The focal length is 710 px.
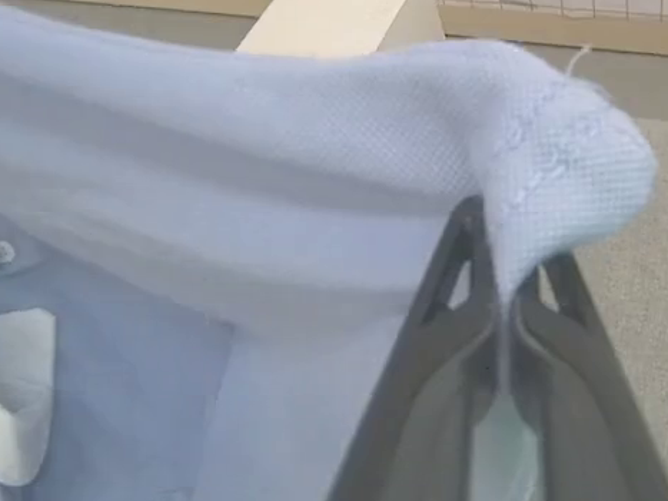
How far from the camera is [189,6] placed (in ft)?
4.65

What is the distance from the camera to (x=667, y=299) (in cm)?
39.9

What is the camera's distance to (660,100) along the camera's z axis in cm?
91.4

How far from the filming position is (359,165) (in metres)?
0.13

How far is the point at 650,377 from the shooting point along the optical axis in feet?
1.24

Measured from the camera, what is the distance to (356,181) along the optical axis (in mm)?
131

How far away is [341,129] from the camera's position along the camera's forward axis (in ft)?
0.41
